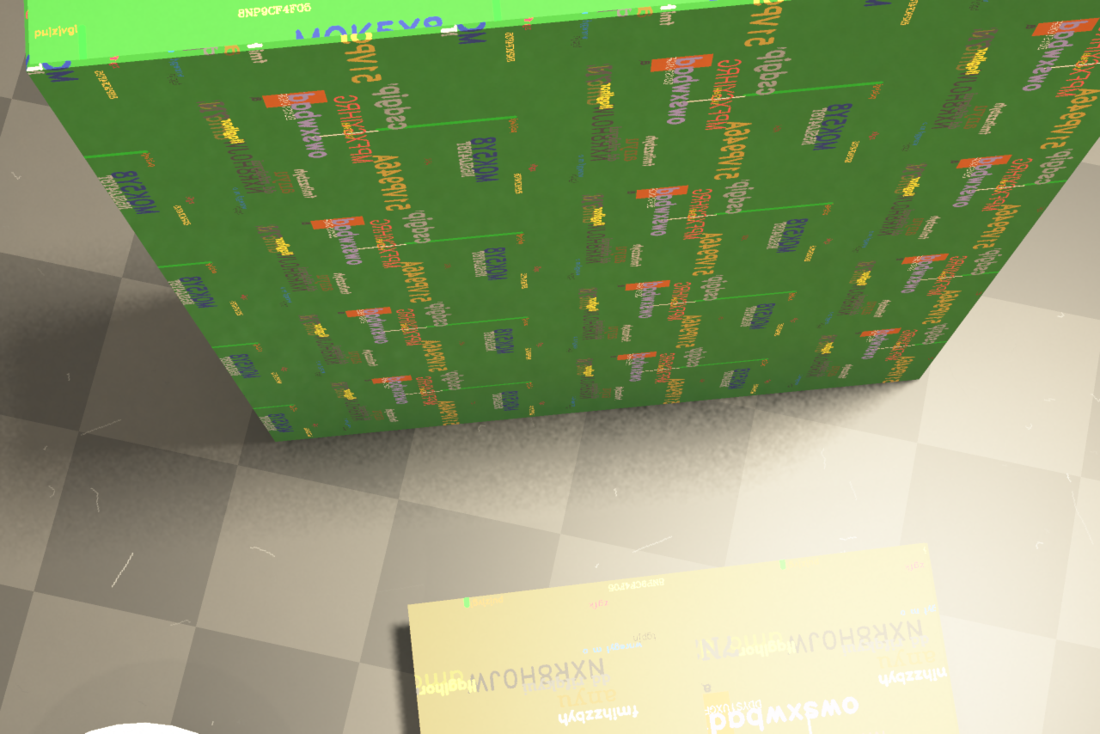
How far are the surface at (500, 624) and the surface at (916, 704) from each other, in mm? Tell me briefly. distance from the surface at (500, 624) to the surface at (916, 704) is roughly 116 millimeters
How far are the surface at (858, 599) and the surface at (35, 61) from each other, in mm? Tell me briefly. distance from the surface at (858, 599) to the surface at (35, 61) is roughly 308 millimeters
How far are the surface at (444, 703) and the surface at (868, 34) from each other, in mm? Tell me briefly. distance from the surface at (444, 703) to the surface at (868, 34) is roughly 268 millimeters
